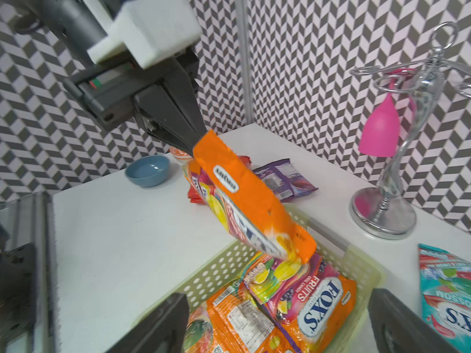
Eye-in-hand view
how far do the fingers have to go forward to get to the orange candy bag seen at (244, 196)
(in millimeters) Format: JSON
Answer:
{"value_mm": 68}
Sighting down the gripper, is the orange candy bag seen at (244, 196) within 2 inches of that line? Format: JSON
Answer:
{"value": true}
